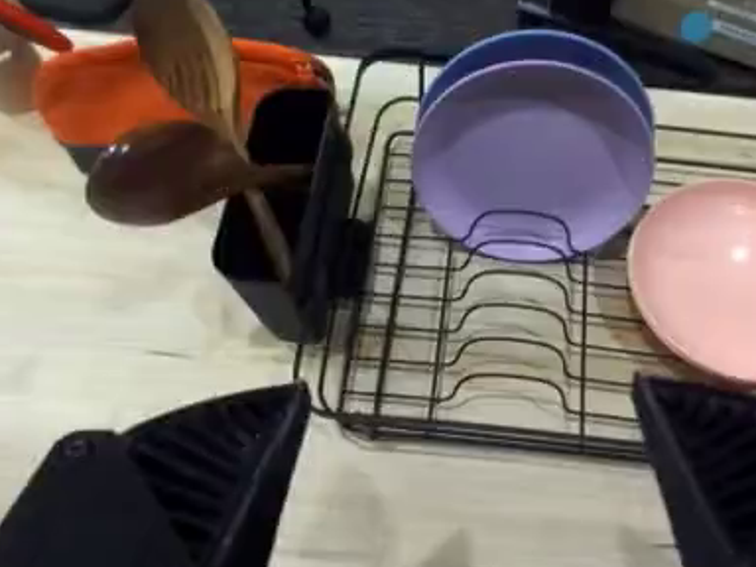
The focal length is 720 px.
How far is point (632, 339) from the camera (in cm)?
56.4
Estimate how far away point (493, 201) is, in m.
0.56
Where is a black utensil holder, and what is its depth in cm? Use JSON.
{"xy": [298, 136], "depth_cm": 53.1}
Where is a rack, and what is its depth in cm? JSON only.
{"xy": [481, 353], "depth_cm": 55.5}
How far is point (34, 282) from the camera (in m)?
0.57
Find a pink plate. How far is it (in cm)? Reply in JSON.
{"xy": [743, 270], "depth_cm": 56.5}
